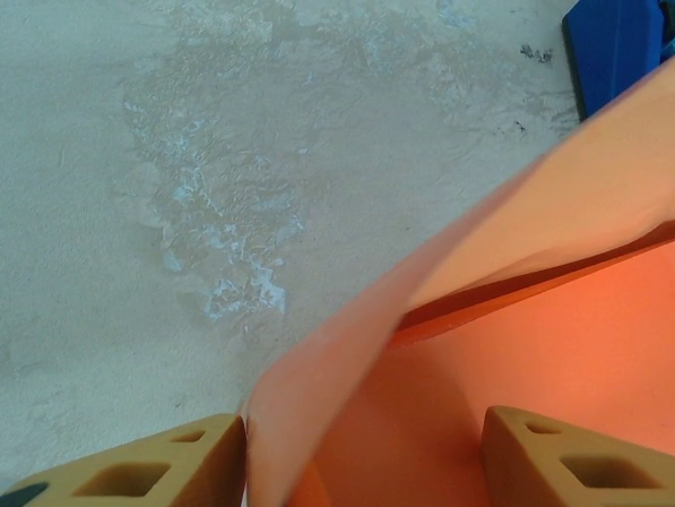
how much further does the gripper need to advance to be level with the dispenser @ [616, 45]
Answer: Approx. 276 millimetres.
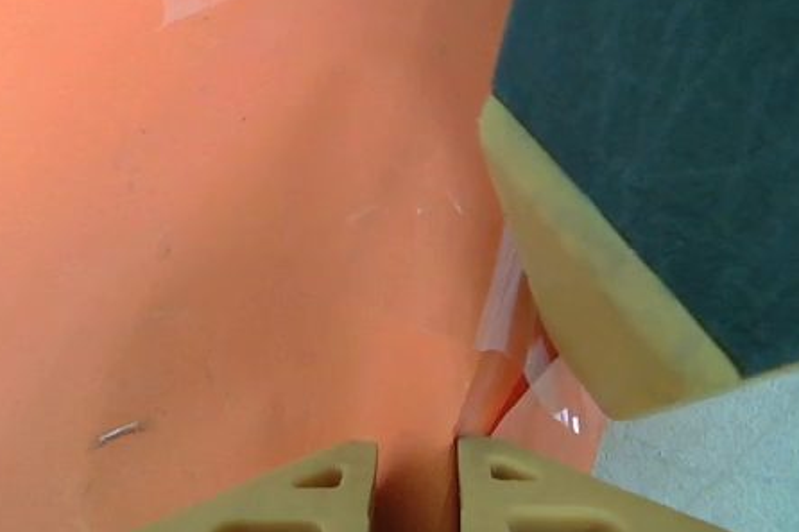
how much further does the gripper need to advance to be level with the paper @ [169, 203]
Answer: Approx. 59 millimetres.
